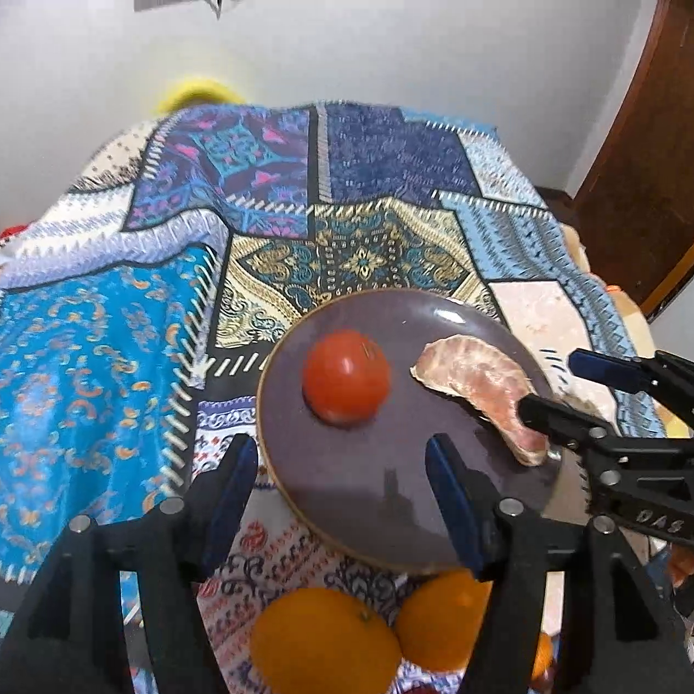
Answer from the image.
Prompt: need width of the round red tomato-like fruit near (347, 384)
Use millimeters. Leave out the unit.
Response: 49

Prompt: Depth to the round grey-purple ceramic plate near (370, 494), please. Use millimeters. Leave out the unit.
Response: 166

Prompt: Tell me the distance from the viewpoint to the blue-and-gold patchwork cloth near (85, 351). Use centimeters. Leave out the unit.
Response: 16.8

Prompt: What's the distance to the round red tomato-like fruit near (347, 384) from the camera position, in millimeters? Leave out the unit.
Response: 172

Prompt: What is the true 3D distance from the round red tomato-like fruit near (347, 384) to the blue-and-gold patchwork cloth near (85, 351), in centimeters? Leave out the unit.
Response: 16.6

